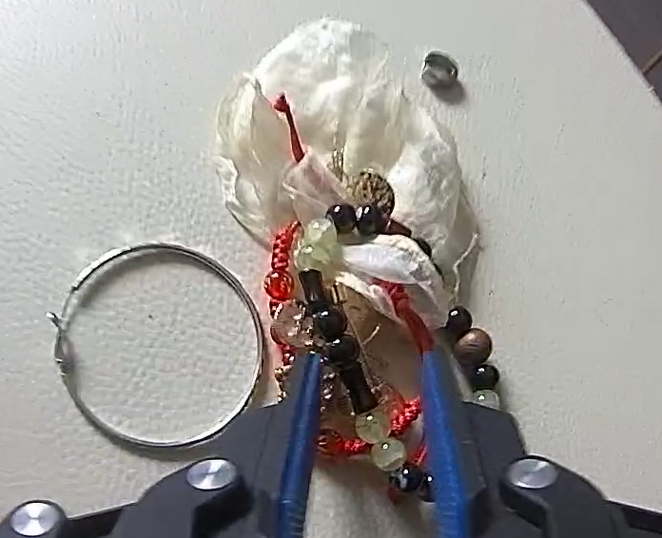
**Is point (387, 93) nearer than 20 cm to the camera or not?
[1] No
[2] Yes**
2

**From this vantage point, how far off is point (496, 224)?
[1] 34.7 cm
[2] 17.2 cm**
2

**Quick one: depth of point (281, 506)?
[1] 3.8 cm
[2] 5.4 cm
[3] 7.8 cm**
3

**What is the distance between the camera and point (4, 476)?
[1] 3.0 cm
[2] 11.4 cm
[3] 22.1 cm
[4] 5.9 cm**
2

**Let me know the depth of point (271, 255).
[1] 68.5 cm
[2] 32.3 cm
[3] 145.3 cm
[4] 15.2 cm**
4

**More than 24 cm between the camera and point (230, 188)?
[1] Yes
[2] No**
2

